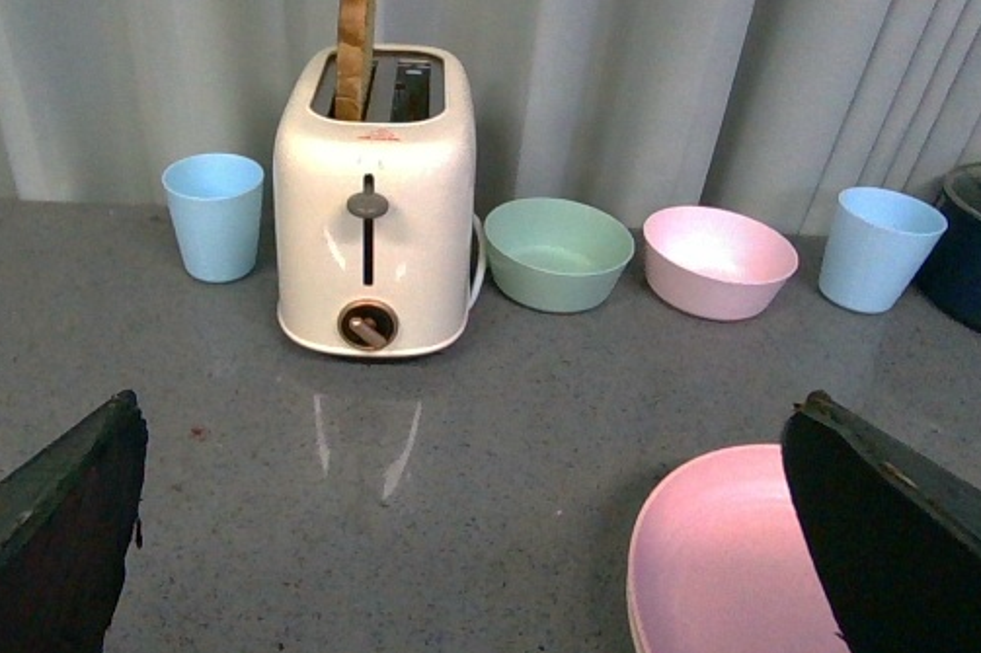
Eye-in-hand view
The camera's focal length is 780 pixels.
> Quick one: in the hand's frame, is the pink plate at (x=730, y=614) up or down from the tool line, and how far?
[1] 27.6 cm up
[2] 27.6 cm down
2
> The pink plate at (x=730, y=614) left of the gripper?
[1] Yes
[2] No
2
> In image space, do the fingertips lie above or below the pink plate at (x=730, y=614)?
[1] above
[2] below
1
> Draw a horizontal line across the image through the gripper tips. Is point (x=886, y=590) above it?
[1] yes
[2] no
2
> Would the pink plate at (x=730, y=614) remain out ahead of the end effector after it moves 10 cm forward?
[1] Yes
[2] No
1
